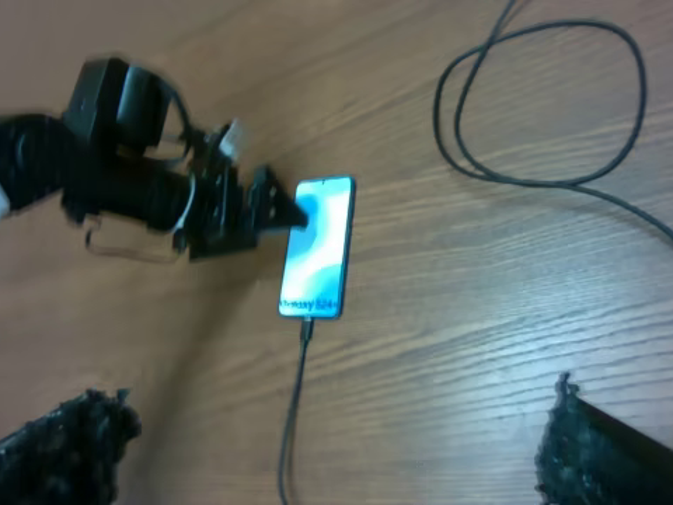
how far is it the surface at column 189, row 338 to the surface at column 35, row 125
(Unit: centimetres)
That's roughly 31.0 centimetres.
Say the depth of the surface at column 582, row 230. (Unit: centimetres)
The camera is 38.5 centimetres from the surface at column 582, row 230.
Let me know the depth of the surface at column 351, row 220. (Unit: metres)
That's 0.496 metres.
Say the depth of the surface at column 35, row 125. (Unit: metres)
I'd estimate 0.308 metres.
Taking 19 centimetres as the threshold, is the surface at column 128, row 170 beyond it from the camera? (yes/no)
yes
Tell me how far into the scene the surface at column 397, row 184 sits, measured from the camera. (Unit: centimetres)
The depth is 48.3 centimetres.
